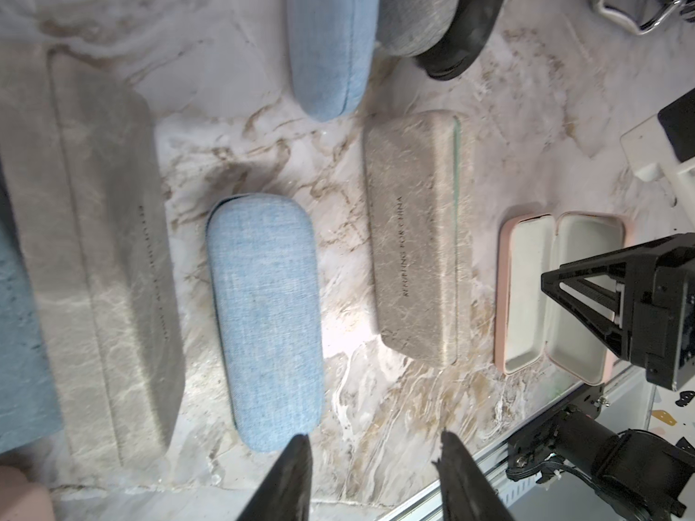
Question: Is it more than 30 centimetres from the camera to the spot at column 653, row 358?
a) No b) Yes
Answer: a

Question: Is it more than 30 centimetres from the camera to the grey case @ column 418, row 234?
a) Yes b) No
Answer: b

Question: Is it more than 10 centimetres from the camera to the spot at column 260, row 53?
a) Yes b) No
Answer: a

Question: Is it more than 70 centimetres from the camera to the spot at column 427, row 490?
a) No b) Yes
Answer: a

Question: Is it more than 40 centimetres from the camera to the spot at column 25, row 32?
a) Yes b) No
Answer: b

